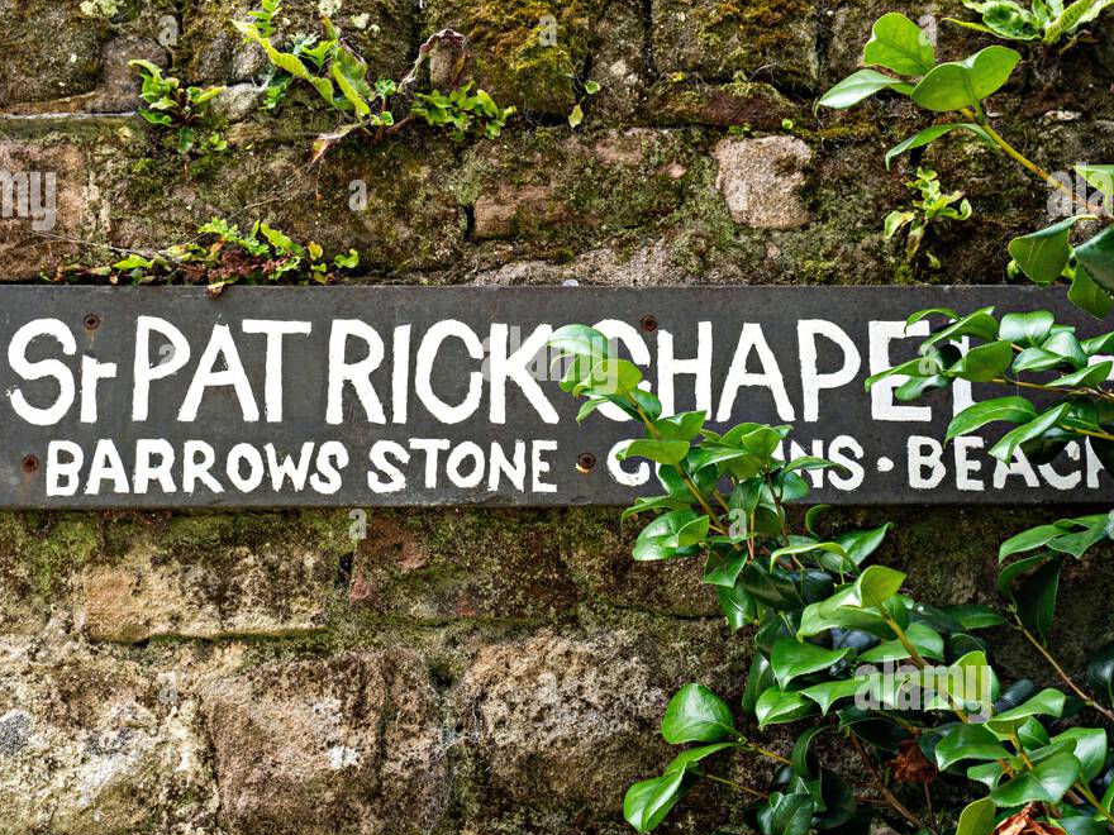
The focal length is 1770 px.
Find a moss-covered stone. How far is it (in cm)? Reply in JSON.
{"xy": [301, 196], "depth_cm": 148.6}
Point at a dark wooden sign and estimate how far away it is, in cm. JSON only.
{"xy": [451, 395], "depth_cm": 141.7}
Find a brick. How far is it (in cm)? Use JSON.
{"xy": [15, 757], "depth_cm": 142.7}
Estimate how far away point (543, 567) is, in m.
1.439
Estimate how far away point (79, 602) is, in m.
1.442
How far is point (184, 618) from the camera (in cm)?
143.7
